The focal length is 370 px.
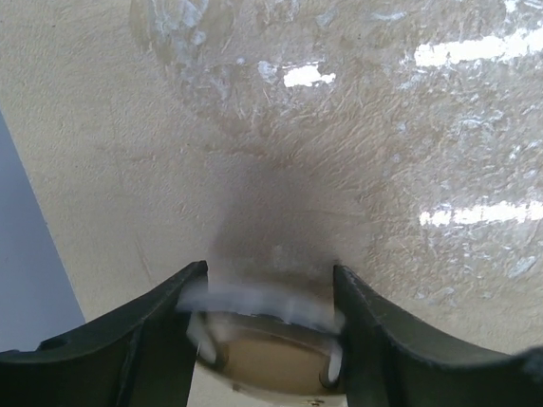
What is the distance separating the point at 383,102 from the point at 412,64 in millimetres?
15

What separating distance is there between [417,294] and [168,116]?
120 millimetres

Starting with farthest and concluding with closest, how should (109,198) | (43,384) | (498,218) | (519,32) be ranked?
1. (109,198)
2. (498,218)
3. (519,32)
4. (43,384)

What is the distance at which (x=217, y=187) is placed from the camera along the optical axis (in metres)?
0.148

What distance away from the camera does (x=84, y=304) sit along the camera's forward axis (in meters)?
0.187

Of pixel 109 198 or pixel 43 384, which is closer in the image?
pixel 43 384

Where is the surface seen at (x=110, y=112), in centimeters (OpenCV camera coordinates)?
(-6.2, -3.5, 14.7)

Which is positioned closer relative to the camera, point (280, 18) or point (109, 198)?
point (280, 18)

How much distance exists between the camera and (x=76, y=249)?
0.175m

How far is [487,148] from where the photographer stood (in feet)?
0.398

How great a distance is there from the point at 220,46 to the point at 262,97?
22mm

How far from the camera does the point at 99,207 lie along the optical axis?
0.538ft

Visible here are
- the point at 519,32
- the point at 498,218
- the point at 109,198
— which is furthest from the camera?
the point at 109,198

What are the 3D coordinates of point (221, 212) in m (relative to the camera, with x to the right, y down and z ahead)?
(-0.020, 0.003, 0.152)

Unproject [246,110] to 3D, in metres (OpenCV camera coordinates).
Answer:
(-0.009, -0.034, 0.135)

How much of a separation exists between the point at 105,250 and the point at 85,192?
28 mm

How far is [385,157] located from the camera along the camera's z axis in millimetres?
130

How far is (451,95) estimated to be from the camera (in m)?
0.118

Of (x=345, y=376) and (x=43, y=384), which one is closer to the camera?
(x=43, y=384)

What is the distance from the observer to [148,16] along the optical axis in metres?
0.131

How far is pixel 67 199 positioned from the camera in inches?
6.56

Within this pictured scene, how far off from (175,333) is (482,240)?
0.111 metres

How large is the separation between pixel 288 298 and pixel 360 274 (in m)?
0.033
